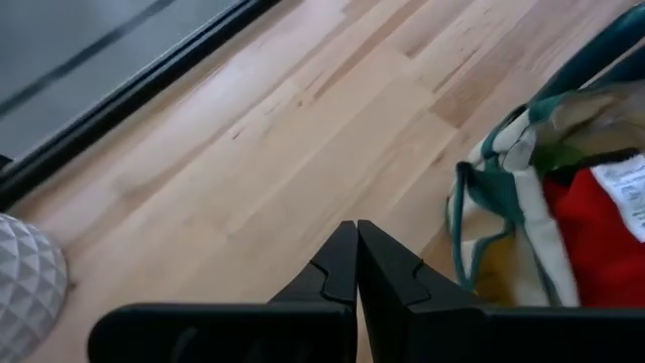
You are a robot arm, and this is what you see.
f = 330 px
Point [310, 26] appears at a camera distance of 0.396 metres.
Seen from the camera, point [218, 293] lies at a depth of 0.278 metres.
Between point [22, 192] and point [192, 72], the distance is 0.206 metres.
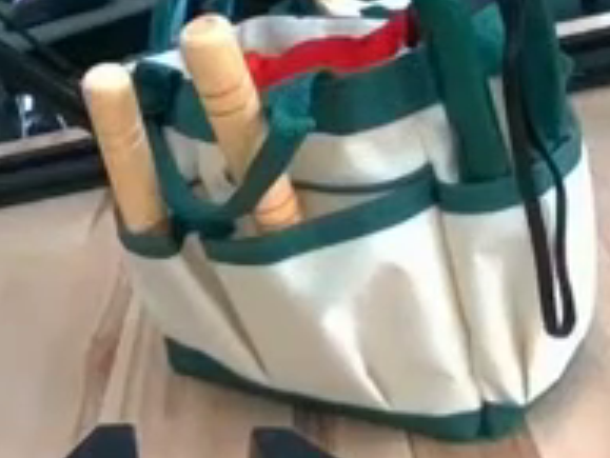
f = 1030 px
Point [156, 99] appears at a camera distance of 0.373 metres.
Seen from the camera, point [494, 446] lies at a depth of 0.397 metres.
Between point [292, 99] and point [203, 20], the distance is 0.036 metres.
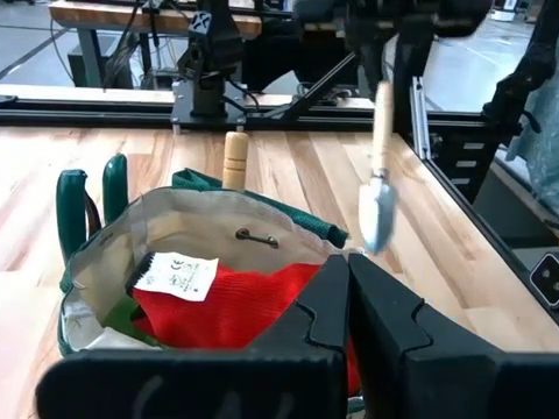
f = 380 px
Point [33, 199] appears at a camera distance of 0.495 metres.
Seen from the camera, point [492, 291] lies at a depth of 0.405 metres.
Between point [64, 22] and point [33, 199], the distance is 1.306 metres.
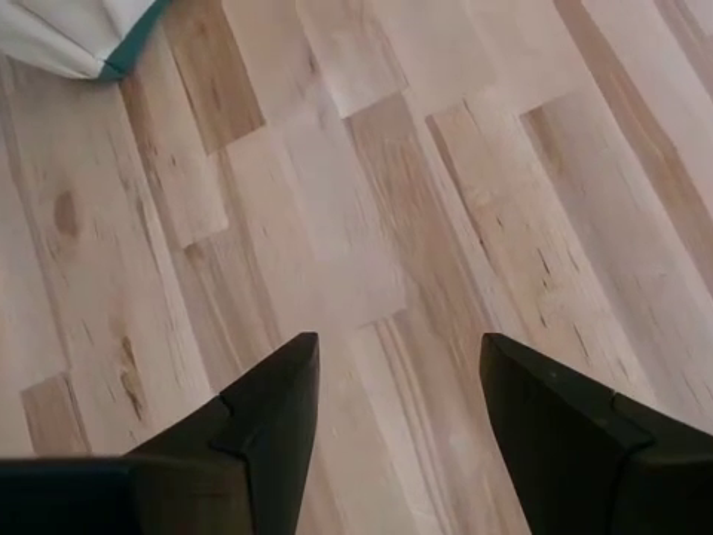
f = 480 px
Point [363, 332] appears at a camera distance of 0.271 metres.
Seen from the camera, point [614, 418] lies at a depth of 0.066 metres.
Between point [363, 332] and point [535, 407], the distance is 0.193 metres.
